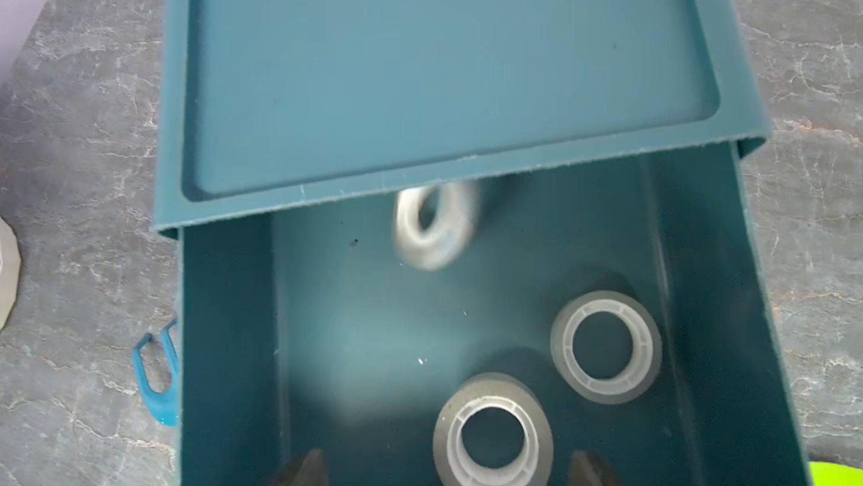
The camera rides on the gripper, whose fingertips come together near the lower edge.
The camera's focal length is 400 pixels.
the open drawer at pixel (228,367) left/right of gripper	Left
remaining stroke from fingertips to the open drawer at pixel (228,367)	5.0 cm
